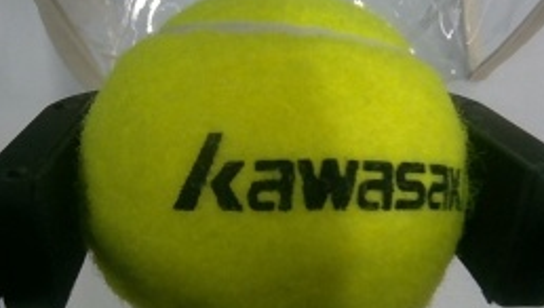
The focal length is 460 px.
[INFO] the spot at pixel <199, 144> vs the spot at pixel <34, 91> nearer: spot at pixel <199, 144>
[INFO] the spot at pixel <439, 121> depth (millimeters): 76
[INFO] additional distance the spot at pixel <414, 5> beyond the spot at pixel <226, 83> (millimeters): 258
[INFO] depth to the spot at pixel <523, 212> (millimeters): 77
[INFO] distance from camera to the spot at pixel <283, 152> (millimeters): 63
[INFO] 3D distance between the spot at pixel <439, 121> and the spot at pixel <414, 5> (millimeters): 275
